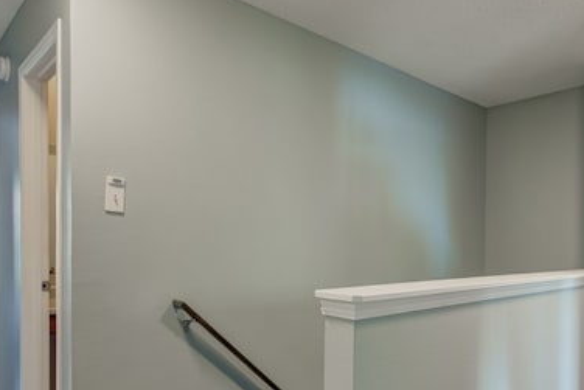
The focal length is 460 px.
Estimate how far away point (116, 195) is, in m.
1.957
